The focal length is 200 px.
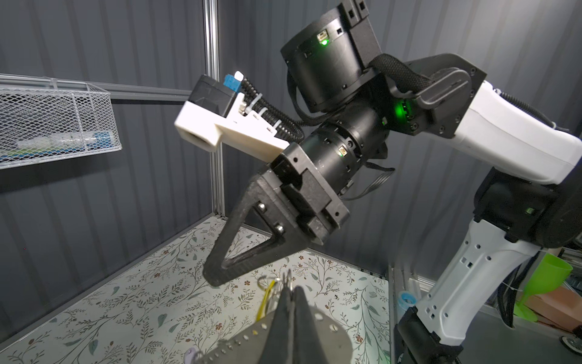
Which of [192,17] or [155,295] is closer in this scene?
[155,295]

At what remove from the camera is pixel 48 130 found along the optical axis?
0.35 metres

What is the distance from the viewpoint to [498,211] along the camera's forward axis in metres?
0.29

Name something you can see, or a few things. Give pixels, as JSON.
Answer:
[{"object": "lilac key", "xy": [191, 354]}, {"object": "yellow key", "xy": [267, 297]}, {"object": "key ring", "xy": [278, 280]}]

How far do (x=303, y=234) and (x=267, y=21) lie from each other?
2.271 ft

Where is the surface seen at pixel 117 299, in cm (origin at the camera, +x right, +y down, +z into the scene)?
(-43.1, 27.4, 50.6)

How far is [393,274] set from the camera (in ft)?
2.21

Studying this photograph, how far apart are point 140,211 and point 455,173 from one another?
3.035 ft

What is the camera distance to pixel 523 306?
599mm

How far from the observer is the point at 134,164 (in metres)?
0.59

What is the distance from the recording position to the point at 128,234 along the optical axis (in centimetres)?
61.1

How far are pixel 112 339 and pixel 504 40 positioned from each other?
3.386 feet

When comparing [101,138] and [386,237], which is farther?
[386,237]

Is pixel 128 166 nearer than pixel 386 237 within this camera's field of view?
Yes

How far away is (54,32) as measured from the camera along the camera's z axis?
39.8 centimetres

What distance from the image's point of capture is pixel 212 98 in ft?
0.52

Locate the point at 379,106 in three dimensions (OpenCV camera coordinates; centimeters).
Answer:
(8.6, -6.8, 19.7)

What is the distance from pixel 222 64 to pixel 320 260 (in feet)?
2.42
